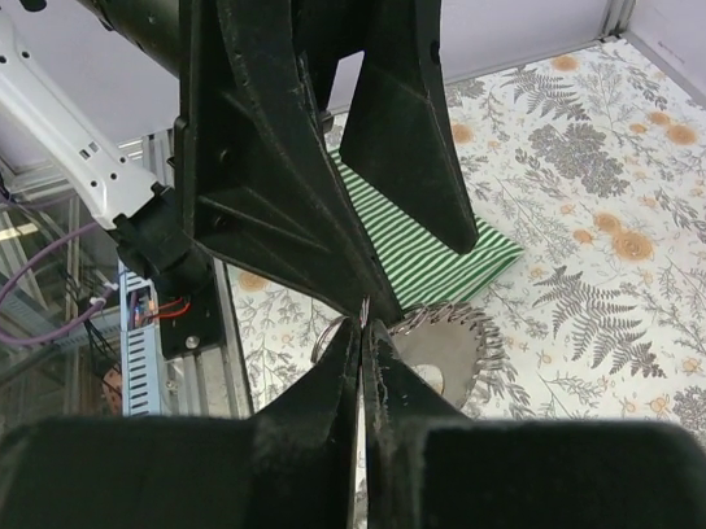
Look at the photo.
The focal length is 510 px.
In the comparison between the surface at (x=639, y=12) and the surface at (x=245, y=162), the closer to the camera is the surface at (x=245, y=162).
Relative to the surface at (x=335, y=197), the surface at (x=486, y=415) is further back by 33 centimetres.
The camera is separated from the surface at (x=341, y=304) by 18 centimetres.
The surface at (x=570, y=84) has a depth from the camera of 76 centimetres.
The surface at (x=527, y=315) sits 55 centimetres from the camera.
